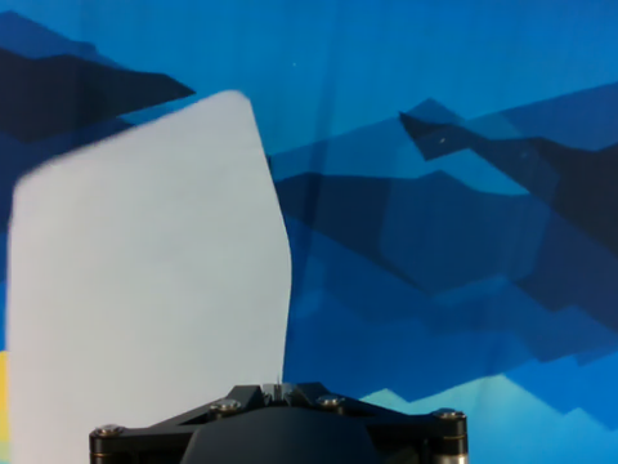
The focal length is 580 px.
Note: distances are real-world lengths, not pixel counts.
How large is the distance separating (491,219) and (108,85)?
0.375 meters

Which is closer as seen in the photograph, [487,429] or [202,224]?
[202,224]

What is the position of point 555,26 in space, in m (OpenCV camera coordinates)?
(0.220, -0.183, 0.534)

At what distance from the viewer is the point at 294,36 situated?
0.493 metres

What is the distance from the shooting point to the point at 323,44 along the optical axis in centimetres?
50.0

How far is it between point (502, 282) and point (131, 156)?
385 mm

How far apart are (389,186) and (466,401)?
262mm

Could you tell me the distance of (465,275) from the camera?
59.4 cm

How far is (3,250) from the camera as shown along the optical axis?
500 millimetres

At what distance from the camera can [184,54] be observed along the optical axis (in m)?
0.481

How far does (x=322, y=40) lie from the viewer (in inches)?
19.63

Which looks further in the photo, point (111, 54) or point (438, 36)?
point (438, 36)

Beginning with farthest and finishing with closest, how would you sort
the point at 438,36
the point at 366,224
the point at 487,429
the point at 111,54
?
the point at 487,429 > the point at 366,224 > the point at 438,36 > the point at 111,54

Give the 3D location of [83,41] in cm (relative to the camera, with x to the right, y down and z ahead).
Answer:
(-18.1, -15.2, 46.3)

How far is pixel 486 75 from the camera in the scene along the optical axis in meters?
0.535

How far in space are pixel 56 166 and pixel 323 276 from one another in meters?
0.260

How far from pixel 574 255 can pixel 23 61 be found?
1.793 feet

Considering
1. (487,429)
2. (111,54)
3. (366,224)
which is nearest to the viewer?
(111,54)

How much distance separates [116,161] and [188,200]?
0.069 metres

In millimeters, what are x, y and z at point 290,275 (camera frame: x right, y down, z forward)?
(-18, 41, 547)

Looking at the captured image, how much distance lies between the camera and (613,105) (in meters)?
0.568

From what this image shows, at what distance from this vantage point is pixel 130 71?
0.477 m

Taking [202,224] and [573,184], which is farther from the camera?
[573,184]
